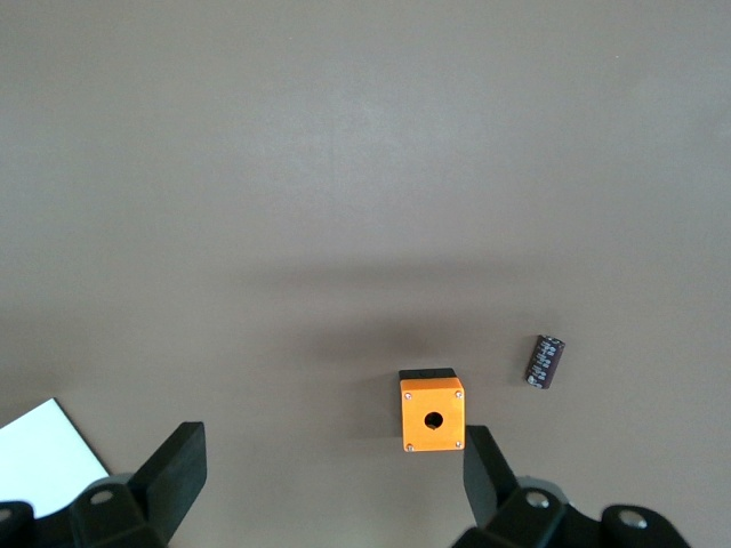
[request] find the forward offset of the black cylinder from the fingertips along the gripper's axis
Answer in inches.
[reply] 14.6
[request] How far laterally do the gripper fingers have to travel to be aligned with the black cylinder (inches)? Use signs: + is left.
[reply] -9.2
